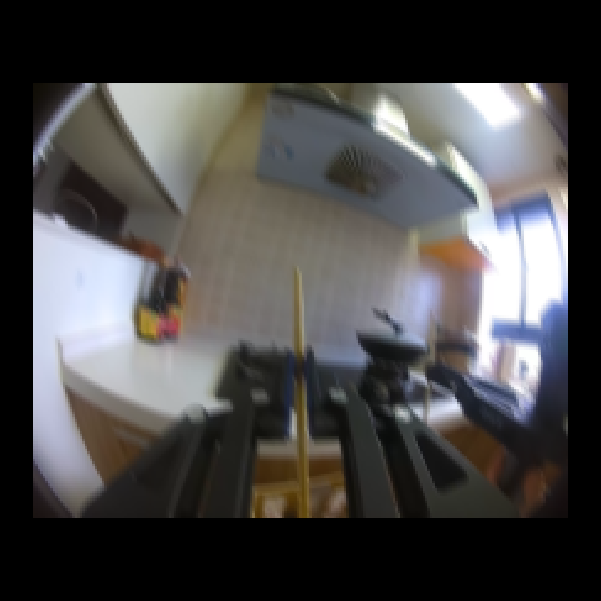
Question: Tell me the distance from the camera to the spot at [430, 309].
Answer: Depth: 111 cm.

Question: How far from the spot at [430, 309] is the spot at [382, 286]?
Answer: Roughly 43 cm in a straight line.

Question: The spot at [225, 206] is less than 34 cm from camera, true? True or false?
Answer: False.

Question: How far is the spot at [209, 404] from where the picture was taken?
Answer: Roughly 31 cm.

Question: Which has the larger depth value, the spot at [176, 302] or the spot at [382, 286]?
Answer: The spot at [382, 286].

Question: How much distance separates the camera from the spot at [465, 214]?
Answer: Estimated at 72 cm.

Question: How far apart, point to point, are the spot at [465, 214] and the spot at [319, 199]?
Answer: Looks like 78 cm.

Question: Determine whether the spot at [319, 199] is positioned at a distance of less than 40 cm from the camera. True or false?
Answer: False.

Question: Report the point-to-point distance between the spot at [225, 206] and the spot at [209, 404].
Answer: ~82 cm

